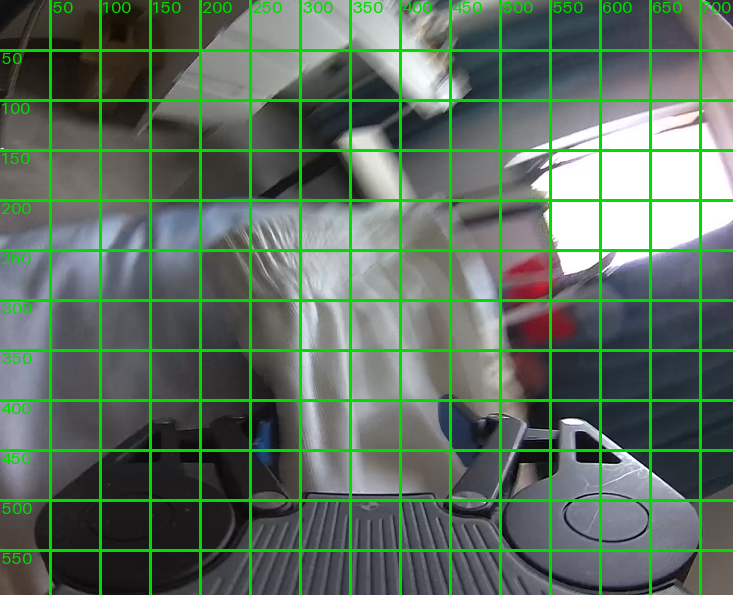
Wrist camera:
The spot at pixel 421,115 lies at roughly 1.6m from the camera.
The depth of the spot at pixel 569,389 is 1.7m.
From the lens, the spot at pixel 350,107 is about 1.6m away.
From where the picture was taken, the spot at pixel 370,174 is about 1.1m away.
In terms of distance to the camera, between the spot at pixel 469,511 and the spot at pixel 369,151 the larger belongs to the spot at pixel 369,151.
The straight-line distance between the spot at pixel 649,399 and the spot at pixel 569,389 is 0.6m.
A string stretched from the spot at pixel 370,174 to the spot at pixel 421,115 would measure 0.8m.
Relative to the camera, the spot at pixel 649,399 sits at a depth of 1.5m.
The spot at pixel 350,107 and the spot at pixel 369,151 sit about 0.7m from each other.
